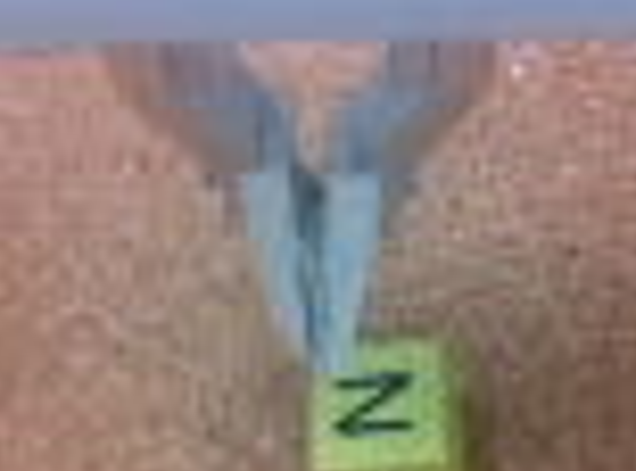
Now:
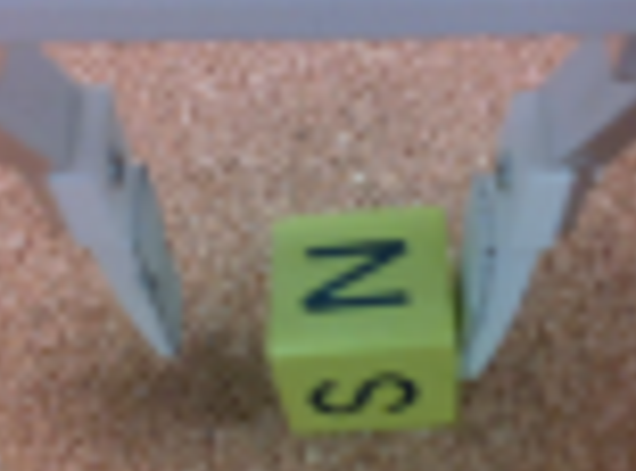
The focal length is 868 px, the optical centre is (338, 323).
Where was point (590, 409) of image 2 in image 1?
out of view
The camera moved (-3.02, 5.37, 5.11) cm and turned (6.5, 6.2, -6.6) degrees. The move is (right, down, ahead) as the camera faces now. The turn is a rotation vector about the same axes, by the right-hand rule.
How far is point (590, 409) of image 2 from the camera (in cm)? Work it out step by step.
Same point in image 1: out of view, so can't triangulate
Estimated depth ≈ 17.5 cm
